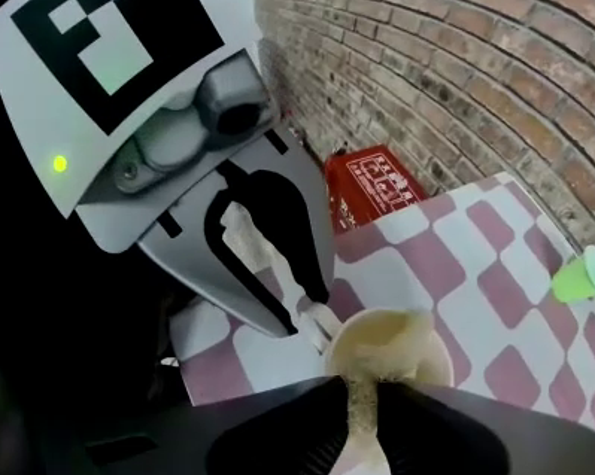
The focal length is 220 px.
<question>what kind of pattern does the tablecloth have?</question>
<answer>it has a checkered pattern of rounded pinkish-purple and white shapes.</answer>
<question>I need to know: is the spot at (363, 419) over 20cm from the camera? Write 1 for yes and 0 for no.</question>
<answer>0</answer>
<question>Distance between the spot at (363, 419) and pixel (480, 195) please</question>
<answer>Approx. 38.6cm.</answer>
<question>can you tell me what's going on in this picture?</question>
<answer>two robot grippers are working around a pale cup on a checkered tablecloth, with a brick wall and a red bag or box behind.</answer>
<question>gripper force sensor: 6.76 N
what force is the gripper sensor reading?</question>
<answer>the gripper force sensor reads 6.76 N.</answer>
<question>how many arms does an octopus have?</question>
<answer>eight arms</answer>
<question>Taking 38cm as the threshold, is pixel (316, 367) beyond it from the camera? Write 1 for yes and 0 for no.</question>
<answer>0</answer>
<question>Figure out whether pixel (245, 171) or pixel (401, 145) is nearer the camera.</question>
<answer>Pixel (245, 171).</answer>
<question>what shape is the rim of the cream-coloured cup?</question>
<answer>round</answer>
